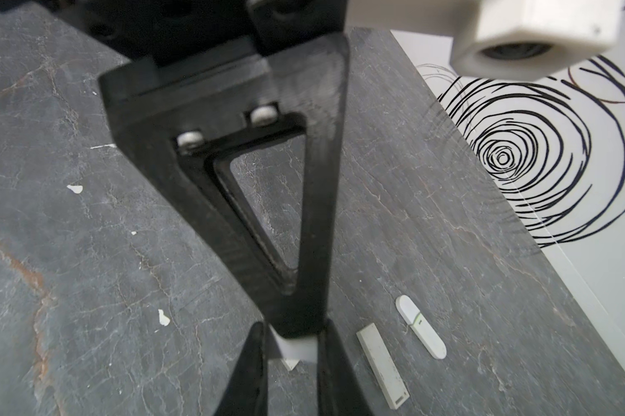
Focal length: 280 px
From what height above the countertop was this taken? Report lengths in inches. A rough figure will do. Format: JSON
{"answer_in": 9}

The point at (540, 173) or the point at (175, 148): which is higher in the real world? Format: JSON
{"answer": "point at (175, 148)"}

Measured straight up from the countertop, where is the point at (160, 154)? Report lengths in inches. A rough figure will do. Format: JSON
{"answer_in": 7}

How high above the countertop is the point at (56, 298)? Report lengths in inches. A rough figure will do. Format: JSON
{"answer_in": 0}

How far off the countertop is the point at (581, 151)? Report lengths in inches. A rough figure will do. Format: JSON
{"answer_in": 4}

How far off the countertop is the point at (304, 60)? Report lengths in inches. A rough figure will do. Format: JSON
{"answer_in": 8}

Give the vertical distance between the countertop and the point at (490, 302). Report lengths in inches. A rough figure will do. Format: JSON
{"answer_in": 0}

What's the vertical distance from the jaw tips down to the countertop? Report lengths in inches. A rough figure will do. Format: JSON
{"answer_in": 5}

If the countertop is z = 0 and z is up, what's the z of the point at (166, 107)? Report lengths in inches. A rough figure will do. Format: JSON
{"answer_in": 7}

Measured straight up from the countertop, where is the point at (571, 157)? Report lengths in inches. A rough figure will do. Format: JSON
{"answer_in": 3}

